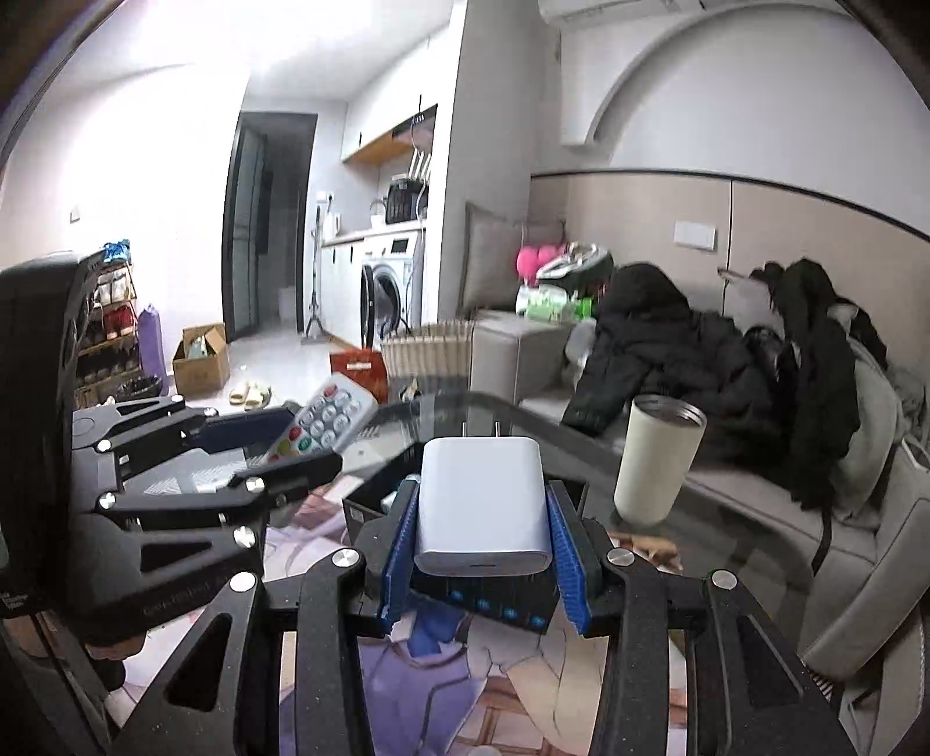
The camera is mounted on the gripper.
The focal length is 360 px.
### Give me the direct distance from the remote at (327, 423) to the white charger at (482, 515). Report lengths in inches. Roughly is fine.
4 inches

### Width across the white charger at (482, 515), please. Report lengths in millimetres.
39 millimetres

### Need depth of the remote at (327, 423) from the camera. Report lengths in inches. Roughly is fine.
6 inches

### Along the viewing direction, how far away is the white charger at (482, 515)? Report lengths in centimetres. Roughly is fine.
10 centimetres

